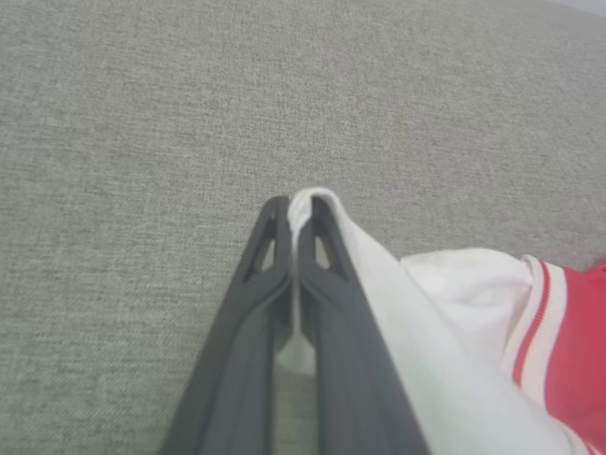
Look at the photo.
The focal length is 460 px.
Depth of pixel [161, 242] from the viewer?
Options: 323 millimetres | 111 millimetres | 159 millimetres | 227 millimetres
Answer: 159 millimetres
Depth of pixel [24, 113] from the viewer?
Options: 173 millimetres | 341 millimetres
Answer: 173 millimetres
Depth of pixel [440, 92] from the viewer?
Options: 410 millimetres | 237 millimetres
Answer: 237 millimetres
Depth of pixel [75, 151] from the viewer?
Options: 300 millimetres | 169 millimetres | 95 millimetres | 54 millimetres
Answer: 169 millimetres
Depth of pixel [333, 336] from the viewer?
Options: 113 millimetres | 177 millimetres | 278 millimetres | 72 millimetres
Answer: 72 millimetres
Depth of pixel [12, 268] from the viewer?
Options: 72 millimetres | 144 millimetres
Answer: 144 millimetres
